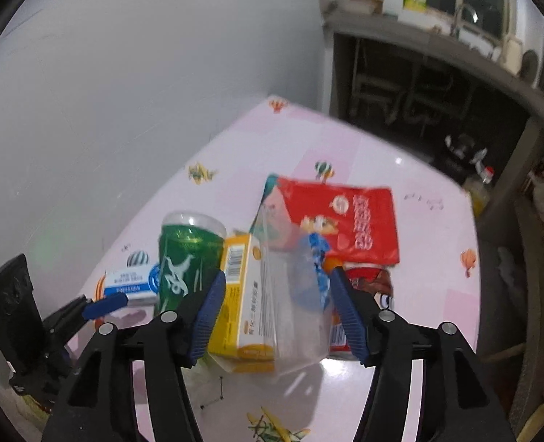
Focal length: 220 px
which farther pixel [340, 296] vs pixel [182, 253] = pixel [182, 253]
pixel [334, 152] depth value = 16.1 in
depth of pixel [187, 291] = 7.0 in
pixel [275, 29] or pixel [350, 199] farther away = pixel [275, 29]
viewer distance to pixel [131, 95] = 10.4 in
